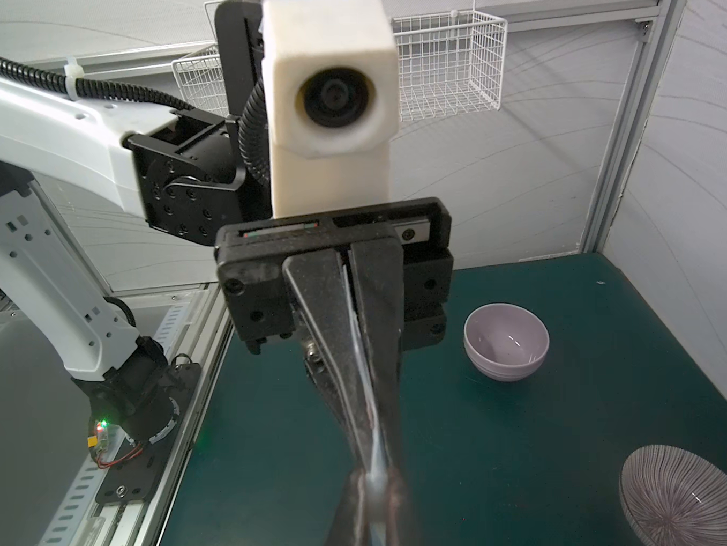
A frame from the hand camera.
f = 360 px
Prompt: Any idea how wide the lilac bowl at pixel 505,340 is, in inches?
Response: 4.8

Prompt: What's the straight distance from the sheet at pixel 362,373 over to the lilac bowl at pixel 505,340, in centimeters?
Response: 51.8

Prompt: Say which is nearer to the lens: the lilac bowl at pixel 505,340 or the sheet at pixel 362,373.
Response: sheet

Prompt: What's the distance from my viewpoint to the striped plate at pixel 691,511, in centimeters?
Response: 37.9

